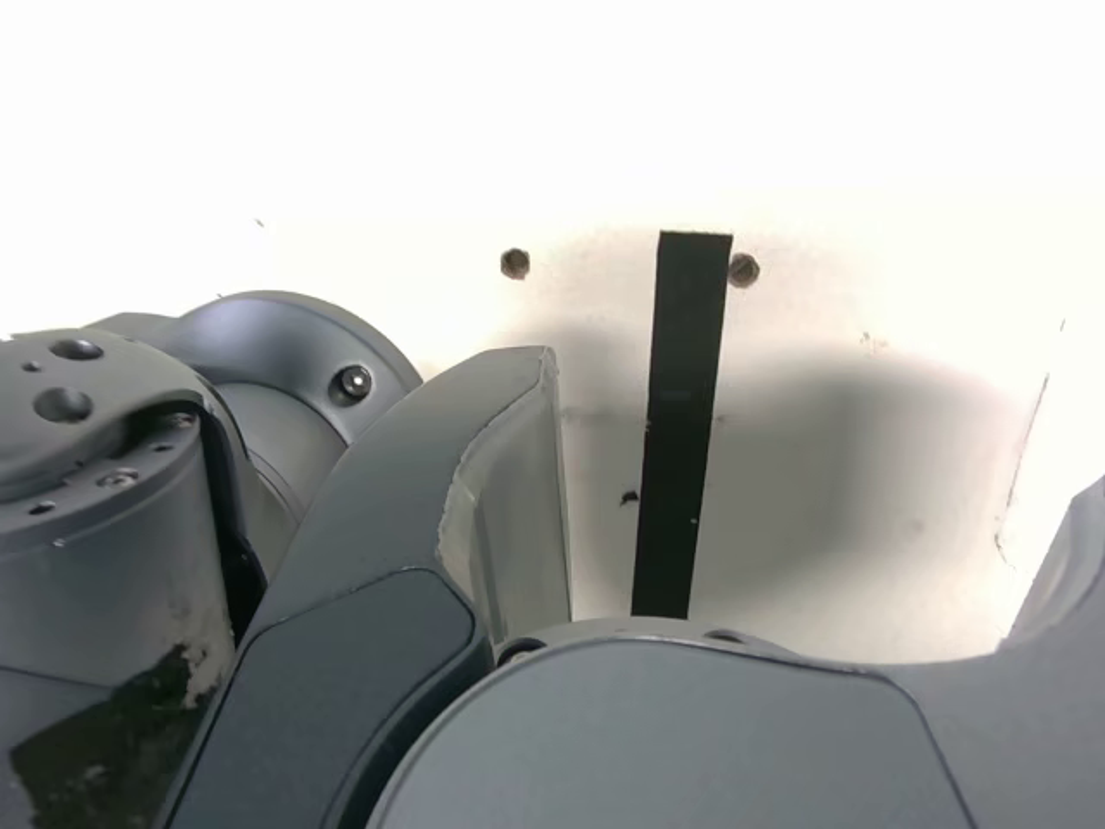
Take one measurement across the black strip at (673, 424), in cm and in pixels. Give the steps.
Real size ≈ 2.0 cm
Opposite edges: (646, 422), (709, 427)
Size in pixels = √((709 − 646)² + (427 − 422)²) = 63 px
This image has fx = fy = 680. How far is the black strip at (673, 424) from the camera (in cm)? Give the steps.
Distance = focal length × real size / size in pixels = 680 × 2.0 / 63 = 21.6 cm
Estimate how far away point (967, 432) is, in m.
0.20
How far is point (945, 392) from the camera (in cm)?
19.5
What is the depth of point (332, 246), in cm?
20.1
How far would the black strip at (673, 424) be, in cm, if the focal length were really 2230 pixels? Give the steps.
Distance = focal length × real size / size in pixels = 2230 × 2.0 / 63 = 70.8 cm
